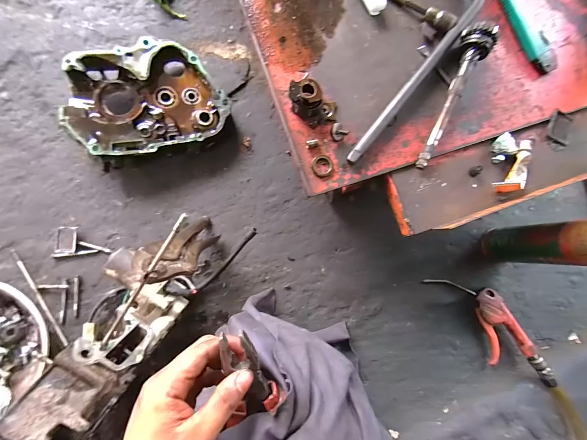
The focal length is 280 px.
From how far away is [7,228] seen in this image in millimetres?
465

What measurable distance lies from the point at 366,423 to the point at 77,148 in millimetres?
586

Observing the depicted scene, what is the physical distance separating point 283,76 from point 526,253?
46.8 centimetres

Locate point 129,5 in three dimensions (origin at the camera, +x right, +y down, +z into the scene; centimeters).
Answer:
(-30.0, -39.2, 52.0)

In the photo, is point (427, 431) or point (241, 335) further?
point (427, 431)

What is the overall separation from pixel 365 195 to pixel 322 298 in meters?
0.20

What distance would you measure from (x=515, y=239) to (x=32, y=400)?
0.66 meters

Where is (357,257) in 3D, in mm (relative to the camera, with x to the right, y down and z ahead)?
(118, 68, 523)

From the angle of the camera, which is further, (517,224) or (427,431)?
(517,224)

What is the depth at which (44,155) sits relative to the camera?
0.48 m

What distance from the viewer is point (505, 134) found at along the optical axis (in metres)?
0.38

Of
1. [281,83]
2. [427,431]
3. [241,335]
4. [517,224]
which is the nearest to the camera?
[241,335]

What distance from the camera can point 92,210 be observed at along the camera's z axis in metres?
0.48

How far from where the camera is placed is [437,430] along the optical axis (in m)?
0.48

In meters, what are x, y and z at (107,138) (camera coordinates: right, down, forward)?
(-0.291, -0.128, 0.443)

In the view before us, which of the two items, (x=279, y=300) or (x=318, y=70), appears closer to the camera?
(x=318, y=70)

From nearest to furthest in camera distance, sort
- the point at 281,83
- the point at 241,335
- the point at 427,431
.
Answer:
the point at 241,335
the point at 281,83
the point at 427,431

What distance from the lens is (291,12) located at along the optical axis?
1.222ft

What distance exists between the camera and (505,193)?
15.22 inches

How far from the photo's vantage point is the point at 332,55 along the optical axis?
37.4 centimetres

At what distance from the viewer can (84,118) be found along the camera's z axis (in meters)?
0.44

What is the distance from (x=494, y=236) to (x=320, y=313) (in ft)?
1.13

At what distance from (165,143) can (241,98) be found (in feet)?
0.55
